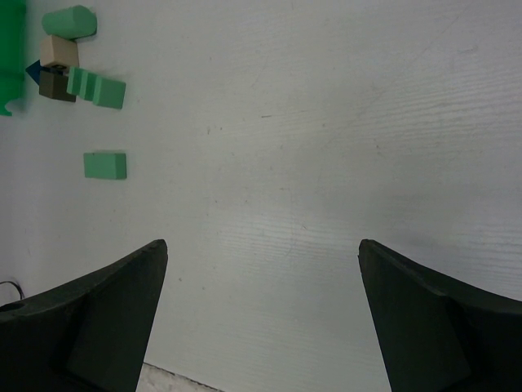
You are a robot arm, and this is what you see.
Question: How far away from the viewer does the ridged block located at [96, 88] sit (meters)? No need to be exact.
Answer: Around 0.33 m

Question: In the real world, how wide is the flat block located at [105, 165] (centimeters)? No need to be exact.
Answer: Around 3 cm

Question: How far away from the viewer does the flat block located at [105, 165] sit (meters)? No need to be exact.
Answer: Around 0.36 m

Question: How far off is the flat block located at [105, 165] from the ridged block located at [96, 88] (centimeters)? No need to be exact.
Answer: Around 8 cm

